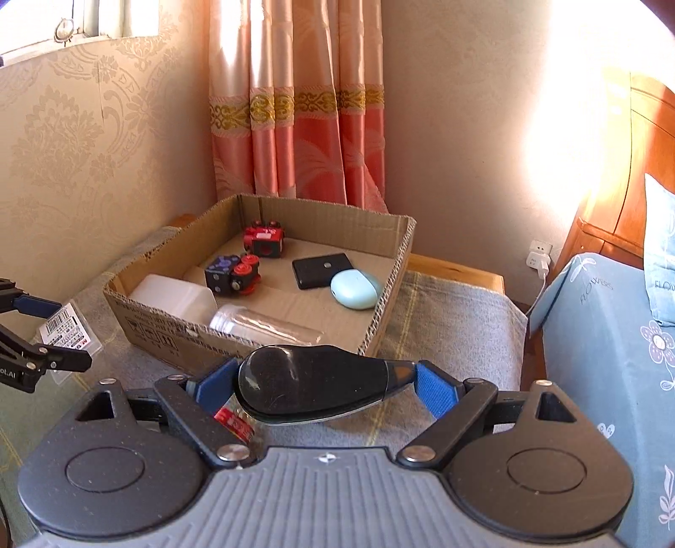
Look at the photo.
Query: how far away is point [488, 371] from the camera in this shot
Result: 10.8 in
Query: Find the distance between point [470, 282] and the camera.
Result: 15.2 in
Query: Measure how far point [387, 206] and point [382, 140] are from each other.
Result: 10.1 in
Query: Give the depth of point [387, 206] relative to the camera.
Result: 41.7 in
